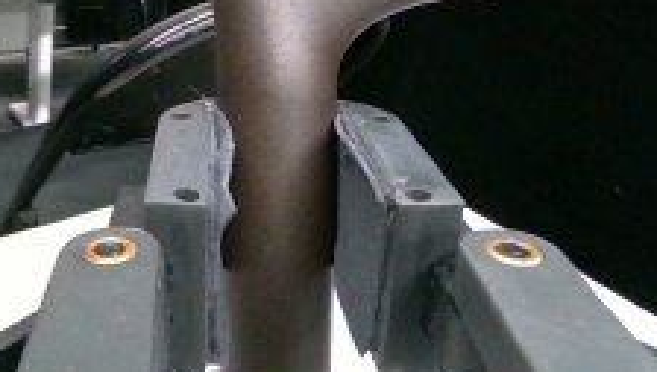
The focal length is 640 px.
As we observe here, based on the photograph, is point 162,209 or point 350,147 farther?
point 350,147

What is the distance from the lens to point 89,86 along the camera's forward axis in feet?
1.621

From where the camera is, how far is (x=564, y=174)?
1.138 meters

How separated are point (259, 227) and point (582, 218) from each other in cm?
111.5

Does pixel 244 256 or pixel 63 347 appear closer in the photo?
pixel 63 347

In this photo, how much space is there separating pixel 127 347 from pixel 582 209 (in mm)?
1154

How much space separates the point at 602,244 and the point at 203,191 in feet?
3.720

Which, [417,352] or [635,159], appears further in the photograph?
[635,159]

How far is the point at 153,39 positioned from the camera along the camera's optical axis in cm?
48.5

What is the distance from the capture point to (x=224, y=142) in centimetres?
9.8

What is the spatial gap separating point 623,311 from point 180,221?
47.7cm

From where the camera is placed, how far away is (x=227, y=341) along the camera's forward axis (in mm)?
105

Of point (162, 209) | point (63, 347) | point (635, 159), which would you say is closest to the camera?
point (63, 347)

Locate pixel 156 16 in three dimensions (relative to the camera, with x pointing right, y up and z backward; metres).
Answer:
(-0.584, 0.577, -2.077)

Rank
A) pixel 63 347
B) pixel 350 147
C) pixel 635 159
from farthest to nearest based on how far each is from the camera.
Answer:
pixel 635 159
pixel 350 147
pixel 63 347

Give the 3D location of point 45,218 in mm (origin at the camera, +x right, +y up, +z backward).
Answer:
(-303, -35, -647)

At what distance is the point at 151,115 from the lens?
23.39 inches

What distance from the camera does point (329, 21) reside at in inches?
3.99

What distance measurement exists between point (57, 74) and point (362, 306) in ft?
7.020

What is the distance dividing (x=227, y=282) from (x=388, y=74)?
4.198 ft

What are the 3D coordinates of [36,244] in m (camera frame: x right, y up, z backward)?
(-0.197, -0.040, -0.407)

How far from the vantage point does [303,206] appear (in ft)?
0.337

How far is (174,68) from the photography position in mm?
524
